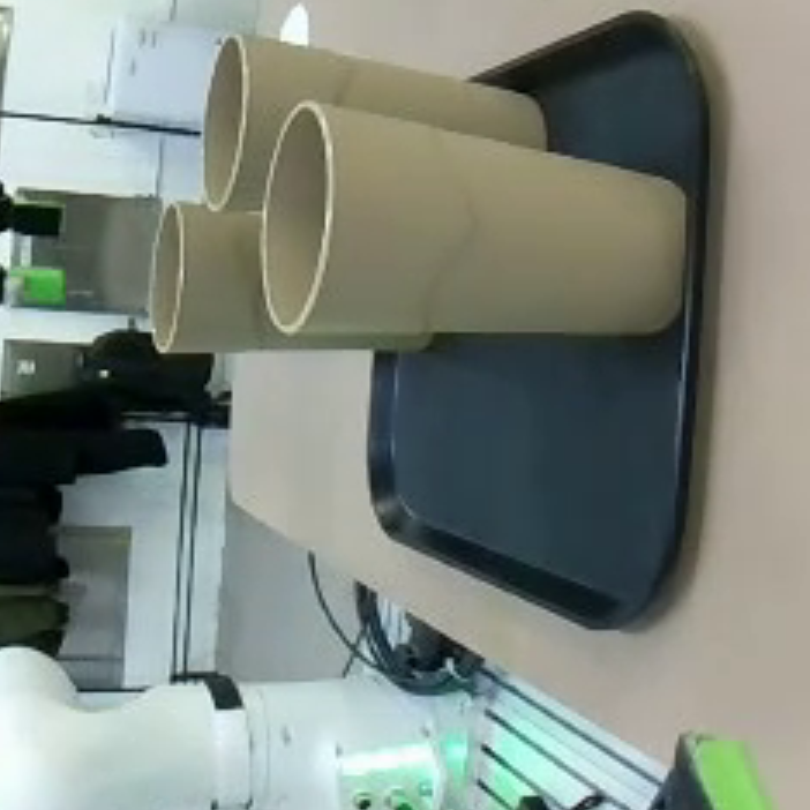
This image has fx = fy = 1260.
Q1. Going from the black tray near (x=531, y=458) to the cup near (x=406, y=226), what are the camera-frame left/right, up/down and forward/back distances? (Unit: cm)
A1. left: 7.7 cm, up: 8.6 cm and back: 17.8 cm

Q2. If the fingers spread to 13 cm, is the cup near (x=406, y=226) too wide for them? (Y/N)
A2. N

